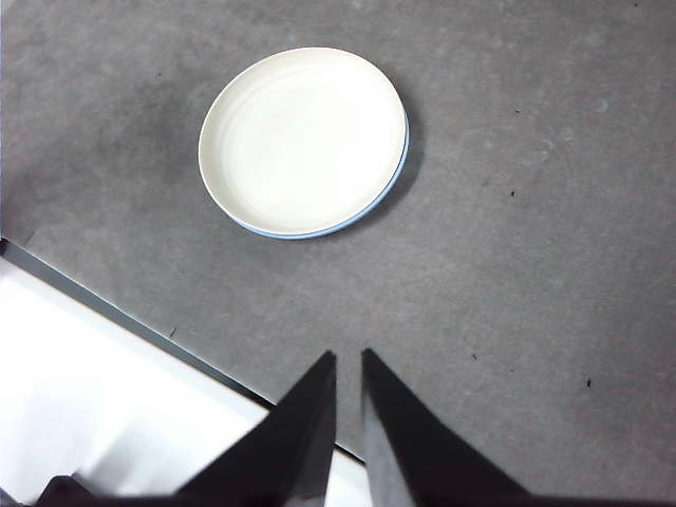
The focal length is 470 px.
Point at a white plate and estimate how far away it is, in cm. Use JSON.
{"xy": [303, 141], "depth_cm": 47.8}
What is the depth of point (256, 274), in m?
0.444
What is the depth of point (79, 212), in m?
0.516
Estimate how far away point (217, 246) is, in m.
0.465
